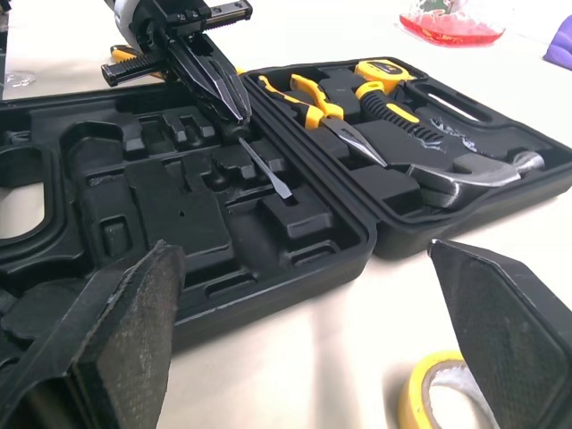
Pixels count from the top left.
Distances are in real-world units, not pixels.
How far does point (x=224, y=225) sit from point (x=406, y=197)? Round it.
0.11 m
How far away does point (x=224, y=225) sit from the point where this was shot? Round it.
0.18 m
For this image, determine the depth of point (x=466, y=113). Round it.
0.31 m
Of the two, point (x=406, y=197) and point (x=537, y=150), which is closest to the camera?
point (x=406, y=197)
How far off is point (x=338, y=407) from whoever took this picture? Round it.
0.14 m
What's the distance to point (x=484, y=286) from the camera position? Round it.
0.08 m
